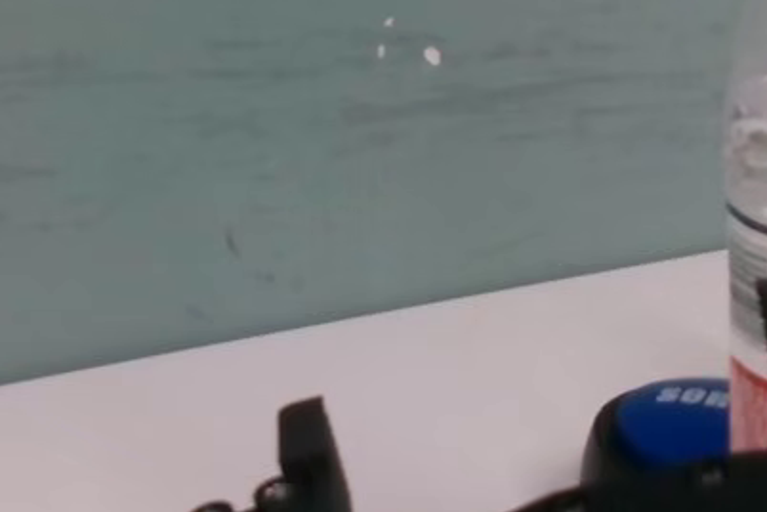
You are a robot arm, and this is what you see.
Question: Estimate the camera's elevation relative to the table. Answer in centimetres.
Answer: The camera is at 21.5 centimeters.

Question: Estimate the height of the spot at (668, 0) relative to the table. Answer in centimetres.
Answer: Its height is 13.7 centimeters.

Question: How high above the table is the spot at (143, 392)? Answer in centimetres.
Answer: Its height is 0.0 centimeters.

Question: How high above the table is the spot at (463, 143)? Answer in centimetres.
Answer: It's 7.8 centimeters up.

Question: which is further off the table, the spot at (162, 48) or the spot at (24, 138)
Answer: It's the spot at (162, 48).

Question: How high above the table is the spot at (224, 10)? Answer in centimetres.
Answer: Its height is 15.5 centimeters.

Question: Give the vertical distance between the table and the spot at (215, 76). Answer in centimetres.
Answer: Its height is 12.6 centimeters.

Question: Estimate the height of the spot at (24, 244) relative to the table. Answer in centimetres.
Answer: It's 6.2 centimeters up.

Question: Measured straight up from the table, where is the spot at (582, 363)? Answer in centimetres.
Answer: Its height is 0.0 centimeters.

